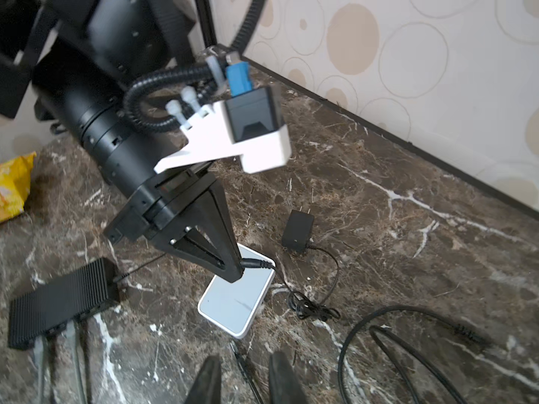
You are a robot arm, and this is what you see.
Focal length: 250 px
Need to align with the thin black lead at pixel (251, 385): what's my horizontal and vertical correction (inches)? Return JSON. Positive means left and up.
Answer: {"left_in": -0.4, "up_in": -7.7}
What is the remaining forward travel for the fingers to reach the thin black lead at pixel (251, 385) (inches)? Return JSON.
Answer: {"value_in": 4.6}
